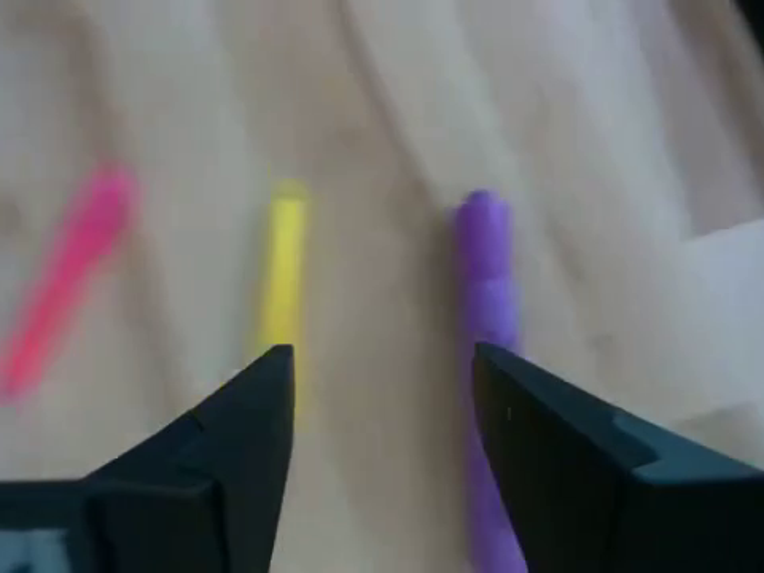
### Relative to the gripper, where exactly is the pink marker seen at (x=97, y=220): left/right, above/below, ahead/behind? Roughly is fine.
left 10 centimetres, up 1 centimetre and forward 8 centimetres

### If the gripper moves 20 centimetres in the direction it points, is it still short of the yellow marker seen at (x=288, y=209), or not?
nope

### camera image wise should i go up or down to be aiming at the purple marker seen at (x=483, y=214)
up

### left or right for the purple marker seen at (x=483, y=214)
right

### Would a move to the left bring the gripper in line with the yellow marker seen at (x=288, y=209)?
yep

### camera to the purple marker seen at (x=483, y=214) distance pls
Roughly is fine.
17 centimetres

